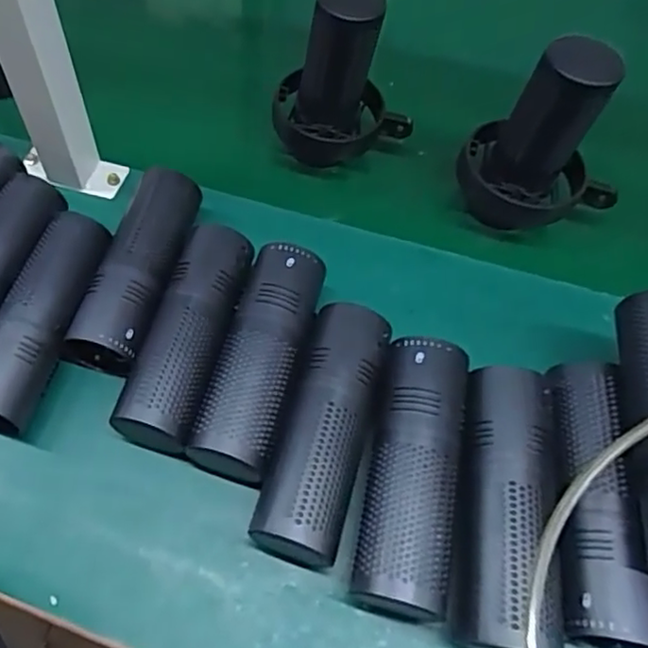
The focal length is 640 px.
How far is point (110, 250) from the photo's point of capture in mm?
460

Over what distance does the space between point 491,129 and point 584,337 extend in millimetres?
186

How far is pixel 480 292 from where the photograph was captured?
0.545 metres

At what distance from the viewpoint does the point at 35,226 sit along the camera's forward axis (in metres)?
0.471

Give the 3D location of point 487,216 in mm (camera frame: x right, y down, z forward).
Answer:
(142, -98, 586)

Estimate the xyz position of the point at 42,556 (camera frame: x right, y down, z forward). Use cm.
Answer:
(-18.3, 14.9, 41.5)

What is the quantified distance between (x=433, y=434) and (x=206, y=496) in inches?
6.13

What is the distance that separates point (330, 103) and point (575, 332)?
276 millimetres

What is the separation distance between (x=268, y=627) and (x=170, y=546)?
7.8 cm

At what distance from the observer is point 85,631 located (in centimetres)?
39.4

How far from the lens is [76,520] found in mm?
430

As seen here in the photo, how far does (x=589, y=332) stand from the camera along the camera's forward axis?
1.775ft

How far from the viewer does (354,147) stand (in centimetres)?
55.4

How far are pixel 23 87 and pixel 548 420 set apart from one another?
1.451ft

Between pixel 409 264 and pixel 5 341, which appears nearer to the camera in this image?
pixel 5 341

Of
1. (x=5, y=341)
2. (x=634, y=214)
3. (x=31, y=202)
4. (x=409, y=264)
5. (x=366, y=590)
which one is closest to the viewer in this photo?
(x=366, y=590)

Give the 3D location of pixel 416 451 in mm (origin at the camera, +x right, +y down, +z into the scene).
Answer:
(53, 76, 418)

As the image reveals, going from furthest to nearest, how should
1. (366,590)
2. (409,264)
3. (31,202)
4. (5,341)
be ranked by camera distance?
(409,264) → (31,202) → (5,341) → (366,590)

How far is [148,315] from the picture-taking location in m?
0.448

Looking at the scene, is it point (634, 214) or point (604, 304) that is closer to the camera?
point (604, 304)

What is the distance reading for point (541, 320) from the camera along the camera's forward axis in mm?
544

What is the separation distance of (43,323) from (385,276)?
0.895 feet

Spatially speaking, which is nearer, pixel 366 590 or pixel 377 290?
pixel 366 590
